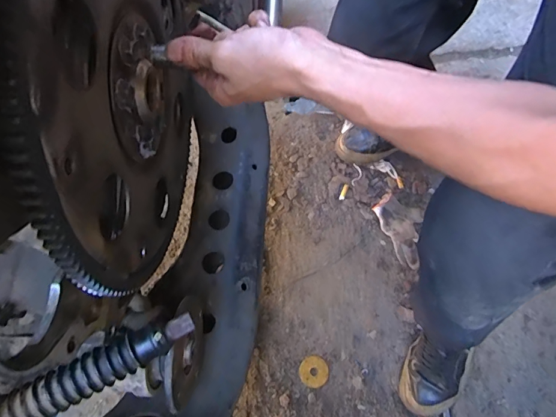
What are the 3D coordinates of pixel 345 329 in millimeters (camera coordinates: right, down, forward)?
(143, 255, 824)

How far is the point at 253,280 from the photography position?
532mm

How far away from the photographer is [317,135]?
1010mm

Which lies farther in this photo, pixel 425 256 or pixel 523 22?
pixel 523 22

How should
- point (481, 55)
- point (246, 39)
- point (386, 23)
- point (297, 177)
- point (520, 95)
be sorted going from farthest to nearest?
point (481, 55)
point (297, 177)
point (386, 23)
point (246, 39)
point (520, 95)

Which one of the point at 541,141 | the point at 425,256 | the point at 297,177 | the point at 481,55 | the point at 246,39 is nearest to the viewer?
the point at 541,141

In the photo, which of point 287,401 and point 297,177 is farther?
point 297,177

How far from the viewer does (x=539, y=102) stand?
249mm

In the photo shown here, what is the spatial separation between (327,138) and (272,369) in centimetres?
56.1

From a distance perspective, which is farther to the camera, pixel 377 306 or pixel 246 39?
pixel 377 306

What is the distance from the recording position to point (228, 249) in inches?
21.14

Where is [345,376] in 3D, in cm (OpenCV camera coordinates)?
(13.7, 33.9, 79.0)

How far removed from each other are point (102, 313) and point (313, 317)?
0.59 meters

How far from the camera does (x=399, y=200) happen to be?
91.4 centimetres

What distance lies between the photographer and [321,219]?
924 millimetres

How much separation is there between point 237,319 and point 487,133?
0.37 metres

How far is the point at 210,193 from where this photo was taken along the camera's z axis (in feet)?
1.89

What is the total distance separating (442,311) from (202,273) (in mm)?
304

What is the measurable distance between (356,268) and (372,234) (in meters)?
0.09

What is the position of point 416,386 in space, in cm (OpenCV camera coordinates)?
(25.9, 33.3, 73.3)

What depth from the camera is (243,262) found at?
20.85 inches

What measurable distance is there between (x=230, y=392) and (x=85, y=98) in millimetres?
372

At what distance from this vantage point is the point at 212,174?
0.59 meters
